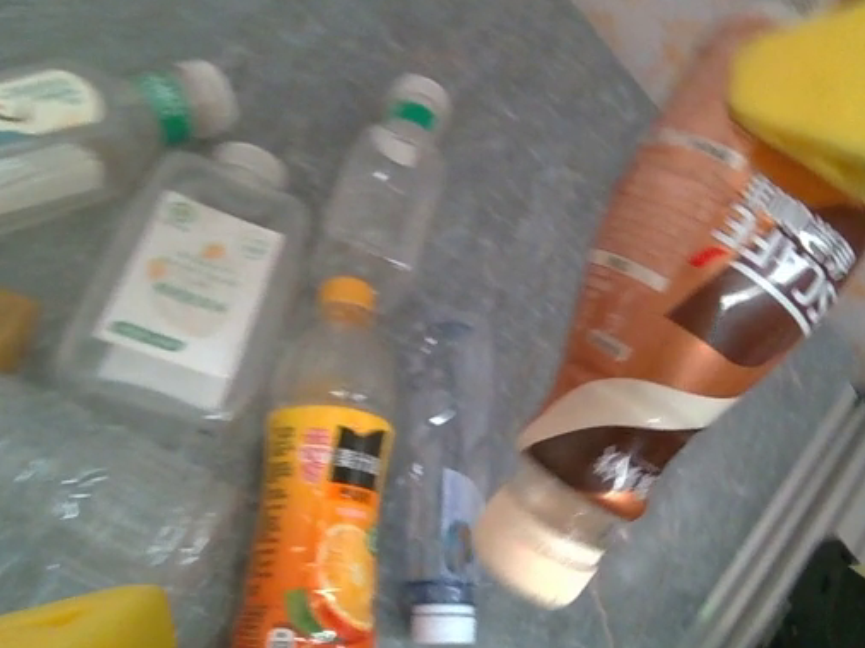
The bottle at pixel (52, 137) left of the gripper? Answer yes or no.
yes

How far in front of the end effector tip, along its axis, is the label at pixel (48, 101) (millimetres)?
about 265 mm

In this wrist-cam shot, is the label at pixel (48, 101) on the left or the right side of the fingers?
left

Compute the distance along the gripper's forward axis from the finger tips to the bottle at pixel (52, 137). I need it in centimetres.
about 25.5 cm

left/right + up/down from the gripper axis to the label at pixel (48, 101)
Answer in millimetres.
left 216 mm and up 41 mm

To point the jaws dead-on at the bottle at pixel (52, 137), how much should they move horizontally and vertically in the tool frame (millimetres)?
left 212 mm and up 26 mm

